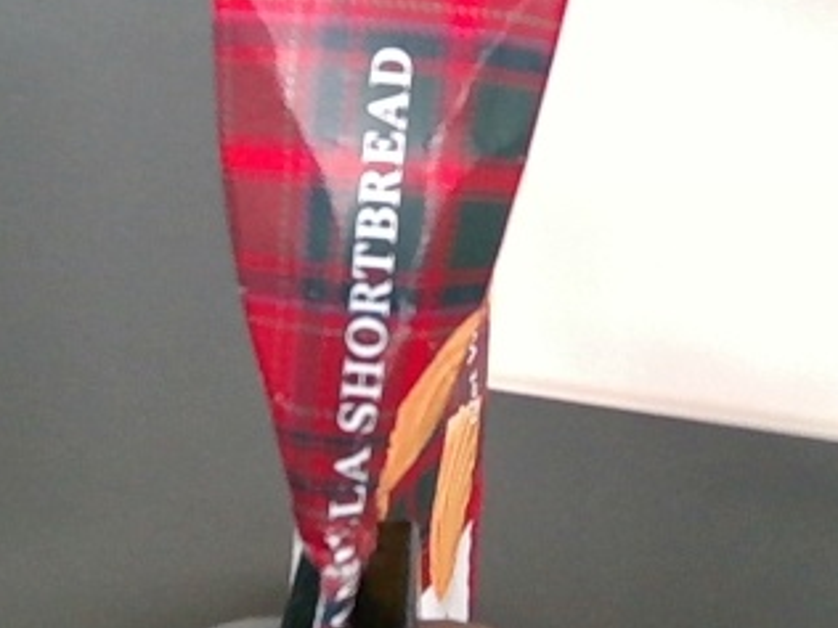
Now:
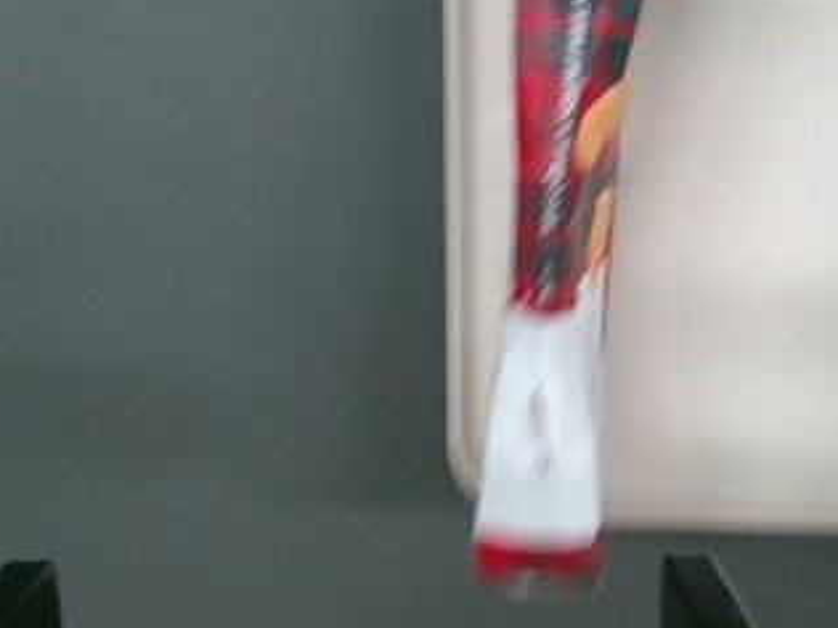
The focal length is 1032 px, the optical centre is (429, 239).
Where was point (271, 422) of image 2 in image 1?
[179, 268]
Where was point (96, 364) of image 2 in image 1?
[35, 199]
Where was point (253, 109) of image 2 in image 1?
[207, 9]
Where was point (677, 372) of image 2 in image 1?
[509, 272]
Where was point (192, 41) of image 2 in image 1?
out of view
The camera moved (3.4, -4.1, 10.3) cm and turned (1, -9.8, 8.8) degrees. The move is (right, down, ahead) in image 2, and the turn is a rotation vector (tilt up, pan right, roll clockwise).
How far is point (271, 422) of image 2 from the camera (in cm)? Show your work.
In image 1: (179, 268)
Lens distortion: small
Without the rotation = (179, 268) rotated by (-1, 9.8, -8.8) degrees = (368, 309)
Parallax in y = 309 - 422 = -113 px
Pixels from centre = 309 - 239 = 70 px
Depth = (focal length × move down - pixels from centre × move ahead) / parallax = (1032 × (-4.1) - 70 × 10.3) / (-113) = (-4231.2 - 721) / (-113) = -4952.2 / (-113) = 43.8 cm
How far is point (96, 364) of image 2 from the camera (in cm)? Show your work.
In image 1: (35, 199)
Lens distortion: small
Without the rotation = (35, 199) rotated by (-1, 9.8, -8.8) degrees = (226, 263)
Parallax in x = 226 - 96 = 130 px
Pixels from centre = 226 - 429 = -203 px
Depth = (focal length × move right - pixels from centre × move ahead) / parallax = (1032 × 3.4 - (-203) × 10.3) / 130 = (3508.8 - (-2090.9)) / 130 = 5599.7 / 130 = 43.1 cm
